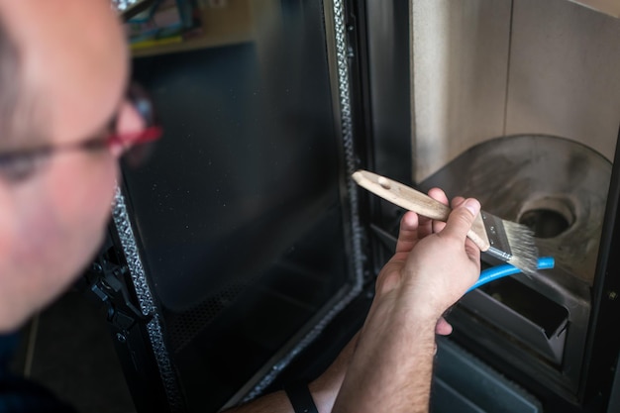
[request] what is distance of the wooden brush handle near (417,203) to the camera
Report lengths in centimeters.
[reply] It's about 103.9 centimeters away.
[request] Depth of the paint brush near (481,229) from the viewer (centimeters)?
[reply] 105.5 centimeters from the camera.
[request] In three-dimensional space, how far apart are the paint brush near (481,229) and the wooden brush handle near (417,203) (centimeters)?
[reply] 7.5 centimeters
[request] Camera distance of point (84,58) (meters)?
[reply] Close to 0.787 meters.
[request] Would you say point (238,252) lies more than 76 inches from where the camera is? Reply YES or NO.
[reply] NO
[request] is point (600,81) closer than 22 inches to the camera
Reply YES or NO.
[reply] NO
